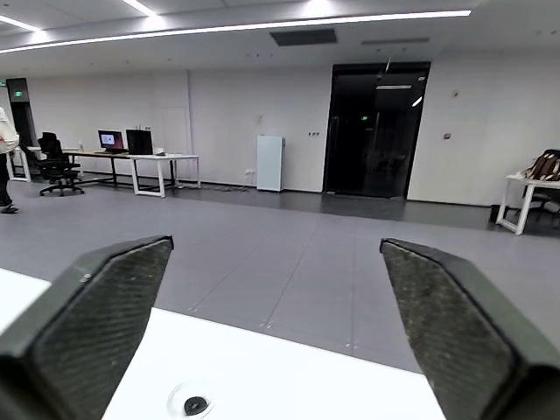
Operator: Please determine how far apart the surface at column 240, row 346 and the surface at column 150, row 295 are. Tell me briefly.
Robot: 0.360 m or so.
Operator: Checking: how far is the surface at column 150, row 295 from my camera right now? Answer in a sentence.
Robot: That's 0.085 m.
Operator: Determine whether the surface at column 240, row 346 or the surface at column 401, row 255 is closer to the camera. Answer in a sentence.
Robot: Pretty sure it's the surface at column 401, row 255.
Operator: What distance separates the surface at column 272, row 310 from the camera? Tell me briefly.
Robot: 1.529 m or so.
Operator: How far is the surface at column 443, row 372 to the surface at column 404, row 295? Tell me briefly.
Robot: Looks like 0.023 m.
